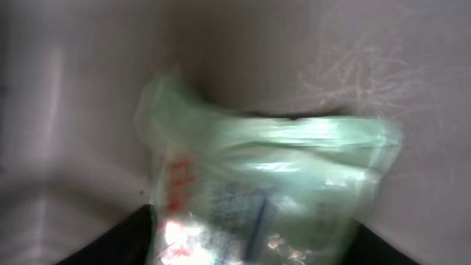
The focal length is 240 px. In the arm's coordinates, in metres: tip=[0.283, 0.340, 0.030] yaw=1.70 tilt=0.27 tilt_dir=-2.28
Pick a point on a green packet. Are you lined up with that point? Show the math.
Green packet: pixel (266, 183)
Going straight down, the gripper lands at: (234, 217)
Offset right in the picture ≈ 0.012 m
Offset up in the picture ≈ 0.017 m
Picture right, in the arm's axes = (cos(yaw), sin(yaw)) = (cos(1.70), sin(1.70)) = (-0.129, 0.992)
Picture up, in the arm's axes = (-sin(yaw), cos(yaw)) = (-0.992, -0.129)
Move = offset right · picture right + offset up · picture up = 0.012 · (-0.129, 0.992) + 0.017 · (-0.992, -0.129) = (-0.018, 0.010) m
Target = tip + move = (0.283, 0.340) + (-0.018, 0.010) = (0.265, 0.350) m
Length of the move = √((-0.018)² + 0.010²) = 0.021 m
Lined up (within 0.02 m)? 0.021 ≥ 0.02, so no
